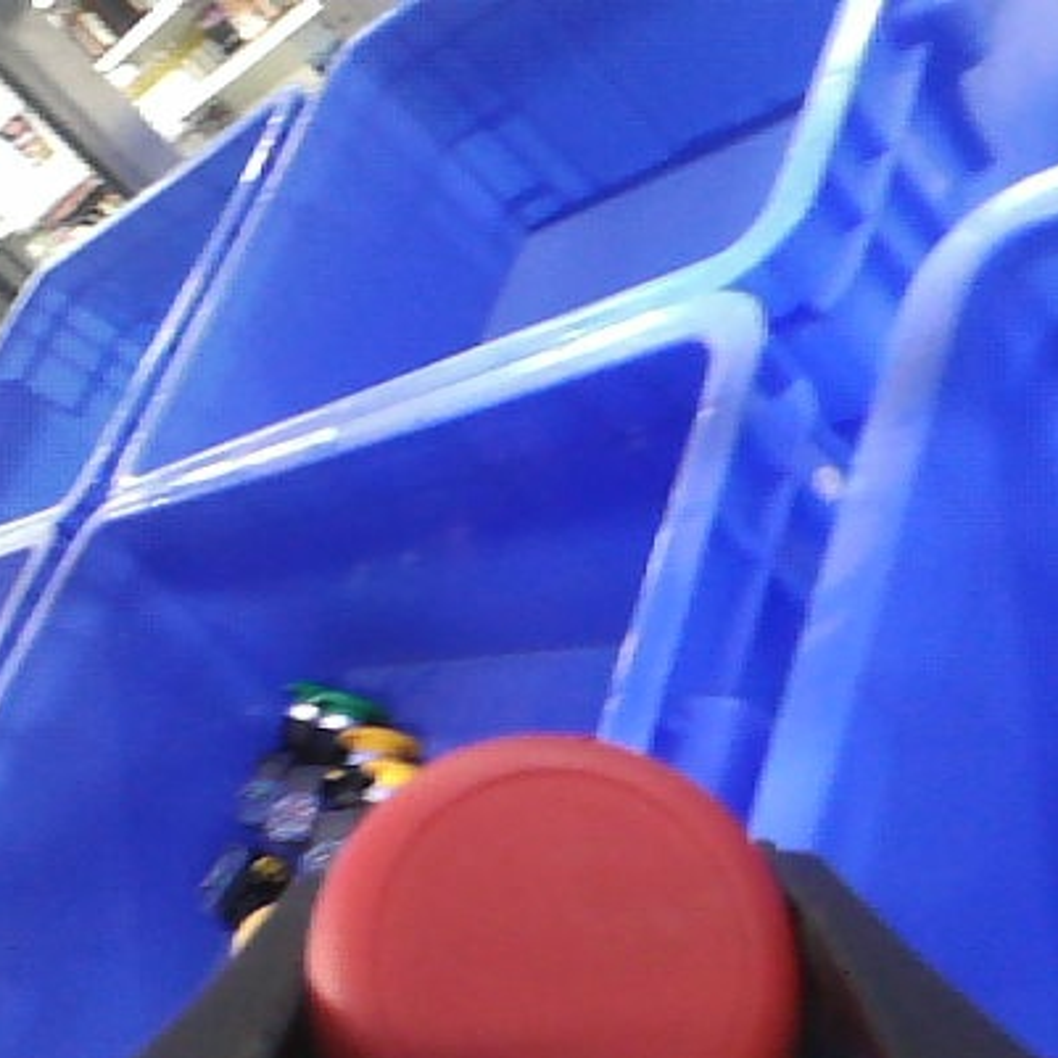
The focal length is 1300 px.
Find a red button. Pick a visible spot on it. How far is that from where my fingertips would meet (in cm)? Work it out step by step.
Where the fingertips would meet: at (565, 959), depth ≈ 11.7 cm
Red button: at (555, 969), depth ≈ 9.1 cm
Ahead = object depth − fingertip depth = 9.1 − 11.7 = -2.6 cm
Right of the fingertips ≈ -0.1 cm
Down from the fingertips ≈ -0.6 cm
Total distance = √(ahead² + right² + down²) = √((-2.6)² + (-0.1)² + (-0.6)²) = 2.7 cm
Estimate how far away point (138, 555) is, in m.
0.64
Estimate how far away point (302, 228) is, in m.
0.73
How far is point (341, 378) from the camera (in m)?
0.74
